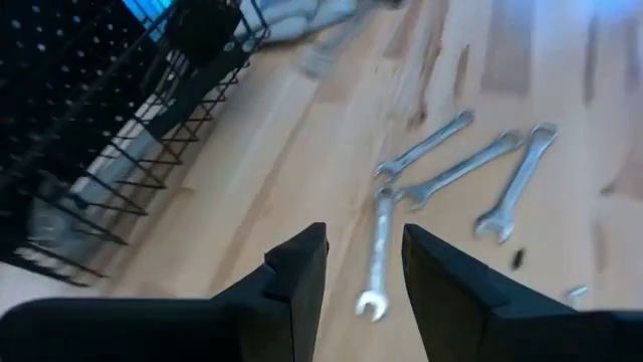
The surface at [473, 201]: less than 66 cm from camera?
Options: Yes | No
Yes
How far away from the viewer does the surface at [483, 143] sit?
Options: 29.2 cm | 13.3 cm
29.2 cm
Find the depth of the surface at [398, 207].
Options: 5.6 cm | 27.9 cm | 16.3 cm | 9.6 cm
27.9 cm
Estimate how far from the lens the surface at [2, 100] is.
Options: 59.9 cm | 31.1 cm
31.1 cm
